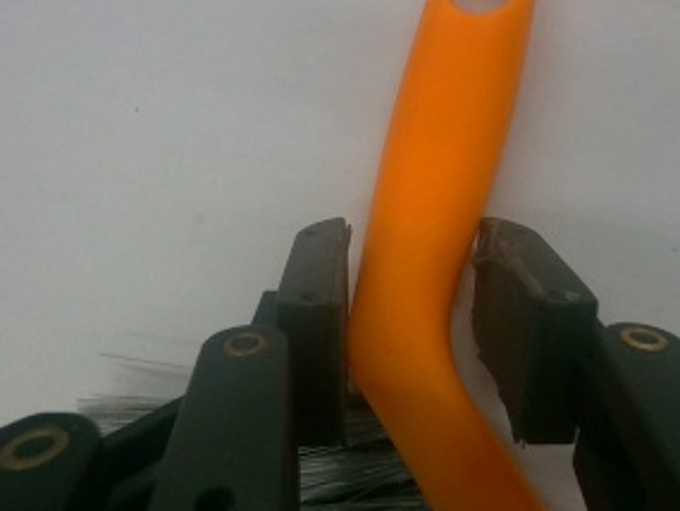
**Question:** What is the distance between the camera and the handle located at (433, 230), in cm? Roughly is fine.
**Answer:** 9 centimetres

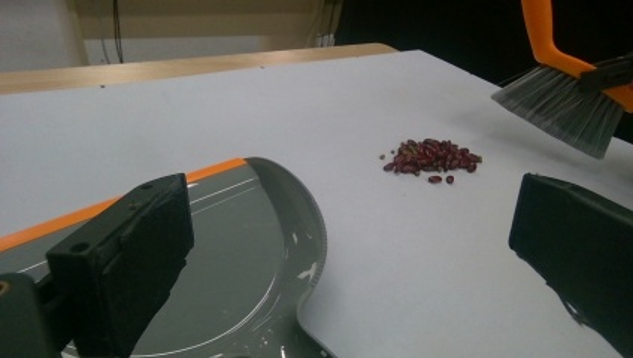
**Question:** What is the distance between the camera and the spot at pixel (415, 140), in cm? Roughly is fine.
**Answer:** 37 centimetres

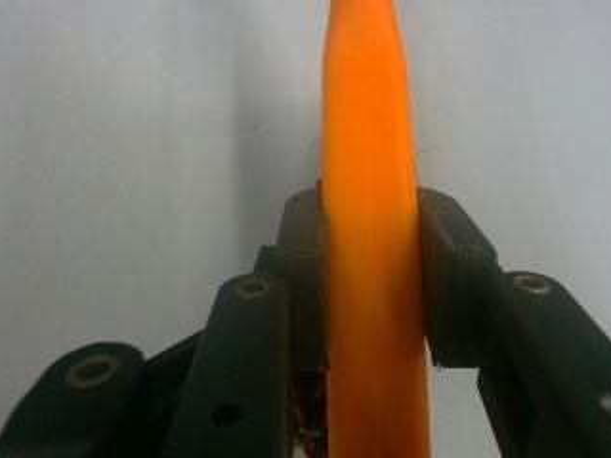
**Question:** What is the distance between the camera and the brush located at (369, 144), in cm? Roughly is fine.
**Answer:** 9 centimetres

